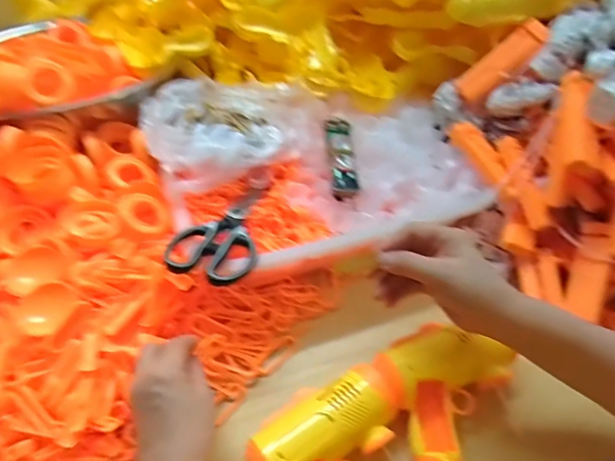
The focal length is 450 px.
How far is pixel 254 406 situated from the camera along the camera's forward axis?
18.06 inches

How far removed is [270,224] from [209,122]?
0.158 metres

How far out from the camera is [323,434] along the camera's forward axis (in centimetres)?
37.8

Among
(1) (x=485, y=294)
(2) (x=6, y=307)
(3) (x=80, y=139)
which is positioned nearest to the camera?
(1) (x=485, y=294)

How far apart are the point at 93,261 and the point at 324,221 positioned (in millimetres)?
254

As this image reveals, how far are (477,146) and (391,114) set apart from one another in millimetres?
113

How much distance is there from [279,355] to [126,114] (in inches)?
15.15

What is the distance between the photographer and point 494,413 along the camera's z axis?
17.40 inches

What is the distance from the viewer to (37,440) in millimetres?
375

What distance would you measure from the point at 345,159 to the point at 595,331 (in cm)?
29.6

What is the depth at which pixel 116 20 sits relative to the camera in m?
0.691

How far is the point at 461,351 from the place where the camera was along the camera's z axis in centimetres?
43.7

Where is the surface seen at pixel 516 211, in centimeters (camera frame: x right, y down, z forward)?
(23.3, -2.0, 52.5)

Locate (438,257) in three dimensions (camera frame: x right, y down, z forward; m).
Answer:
(0.112, 0.024, 0.397)

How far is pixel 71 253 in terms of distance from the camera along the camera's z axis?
0.456 meters

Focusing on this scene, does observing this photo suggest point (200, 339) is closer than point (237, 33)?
Yes

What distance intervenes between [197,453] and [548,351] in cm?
29.5

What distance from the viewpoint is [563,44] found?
53.6 centimetres

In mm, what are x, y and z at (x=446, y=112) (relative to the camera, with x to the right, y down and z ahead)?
(173, -147, 590)

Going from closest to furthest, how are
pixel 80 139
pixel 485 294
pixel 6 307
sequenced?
pixel 485 294 → pixel 6 307 → pixel 80 139

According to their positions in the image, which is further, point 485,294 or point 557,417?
point 557,417

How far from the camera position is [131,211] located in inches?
19.20

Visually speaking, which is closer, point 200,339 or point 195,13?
point 200,339
